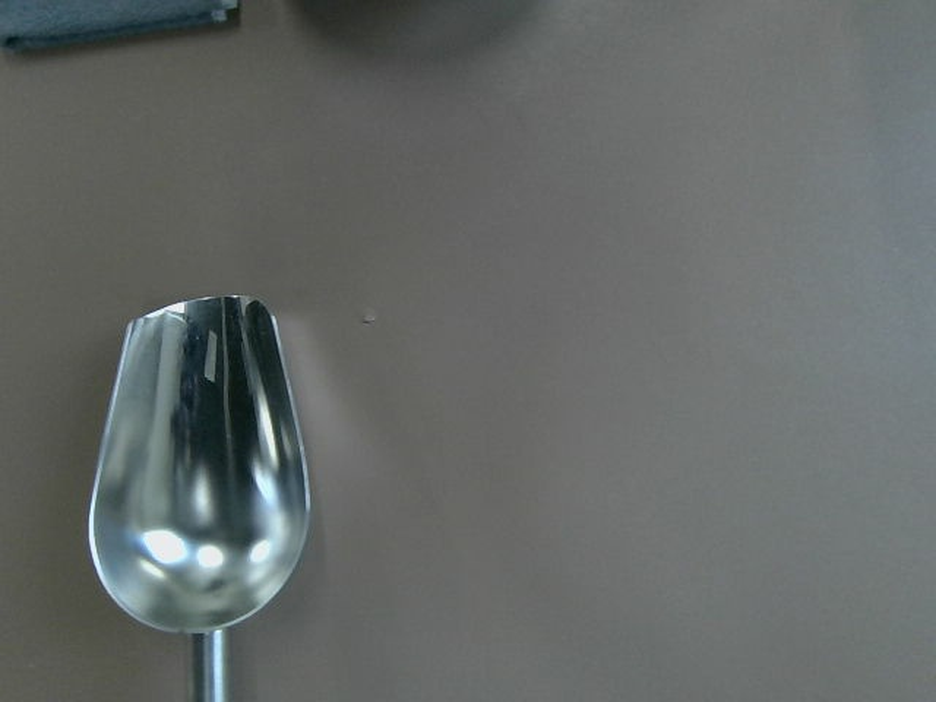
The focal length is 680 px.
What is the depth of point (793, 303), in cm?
30.1
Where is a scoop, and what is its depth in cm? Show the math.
Position in the image: (199, 500)
Edge pixels: (178, 631), (239, 296)
Apparent span = sqrt((239 - 178)^2 + (631 - 296)^2) = 341 px
Real span: about 15.3 cm
Distance = focal length * real span / apparent span = 680 * 15.3 / 341 = 30.5 cm
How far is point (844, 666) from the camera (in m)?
0.303
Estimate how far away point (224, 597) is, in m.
0.302
